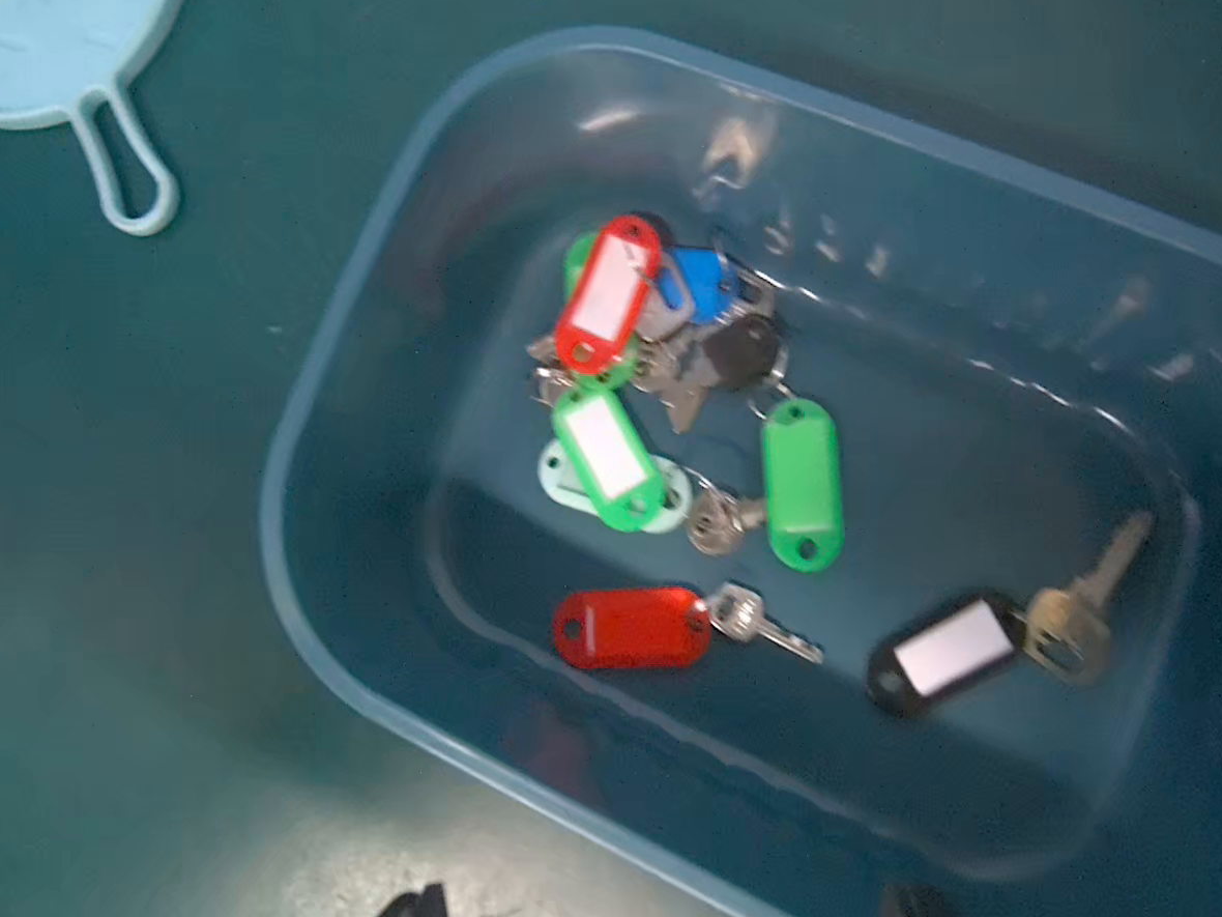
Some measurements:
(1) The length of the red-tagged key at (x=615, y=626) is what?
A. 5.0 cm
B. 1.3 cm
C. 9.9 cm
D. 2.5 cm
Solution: A
